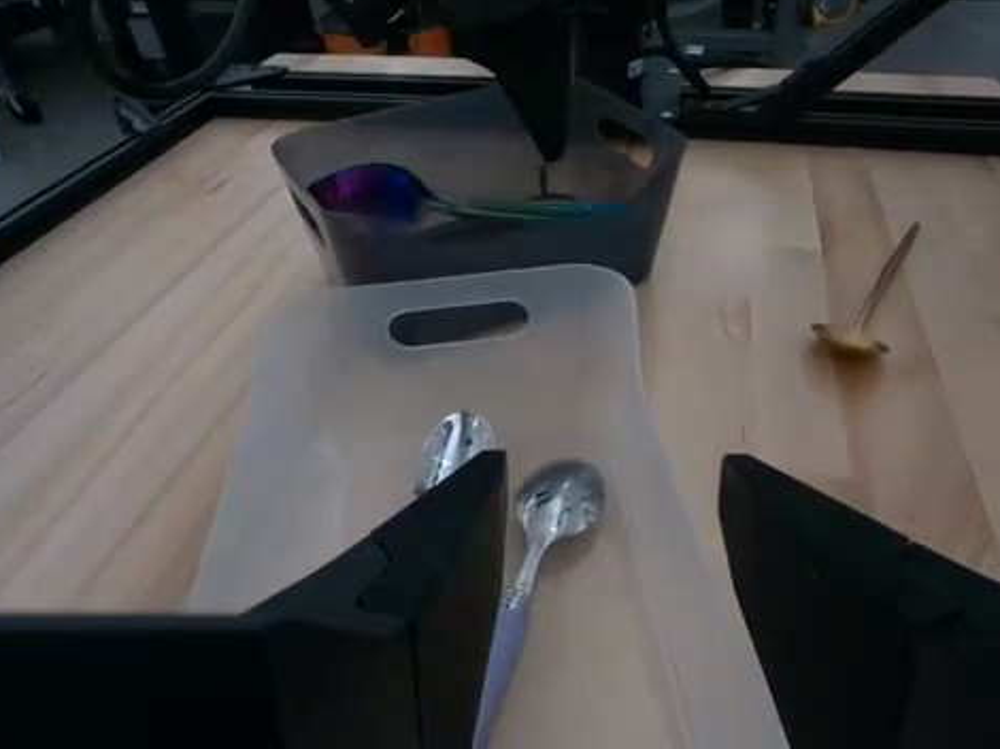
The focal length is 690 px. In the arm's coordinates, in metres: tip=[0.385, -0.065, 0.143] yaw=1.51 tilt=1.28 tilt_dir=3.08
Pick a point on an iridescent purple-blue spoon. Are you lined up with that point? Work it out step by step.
Iridescent purple-blue spoon: at (381, 190)
Spot straight below the gripper: below the picture
Error right in the picture ≈ -0.113 m
Error up in the picture ≈ 0.298 m
Picture right, in the arm's axes = (cos(yaw), sin(yaw)) = (cos(1.51), sin(1.51)) = (0.061, 0.998)
Picture up, in the arm's axes = (-sin(yaw), cos(yaw)) = (-0.998, 0.061)
Move = error right * picture right + error up * picture up = -0.113 * (0.061, 0.998) + 0.298 * (-0.998, 0.061) = (-0.304, -0.095) m
New position = tip + move = (0.385, -0.065) + (-0.304, -0.095) = (0.081, -0.160) m
Distance to move = sqrt((-0.304)^2 + (-0.095)^2) = 0.318 m
Lined up (within 0.02 m)? 0.318 >= 0.02, so no
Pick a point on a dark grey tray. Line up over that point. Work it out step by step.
Dark grey tray: at (473, 243)
Spot straight below the gripper: below the picture
Error right in the picture ≈ -0.054 m
Error up in the picture ≈ 0.228 m
Picture right, in the arm's axes = (cos(yaw), sin(yaw)) = (cos(1.51), sin(1.51)) = (0.061, 0.998)
Picture up, in the arm's axes = (-sin(yaw), cos(yaw)) = (-0.998, 0.061)
Move = error right * picture right + error up * picture up = -0.054 * (0.061, 0.998) + 0.228 * (-0.998, 0.061) = (-0.231, -0.040) m
New position = tip + move = (0.385, -0.065) + (-0.231, -0.040) = (0.154, -0.105) m
Distance to move = sqrt((-0.231)^2 + (-0.040)^2) = 0.234 m
Lined up already (within 0.02 m)? 0.234 >= 0.02, so no
